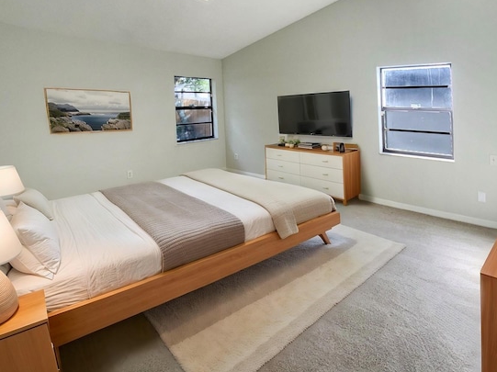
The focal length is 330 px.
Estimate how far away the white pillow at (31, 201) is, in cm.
262.3
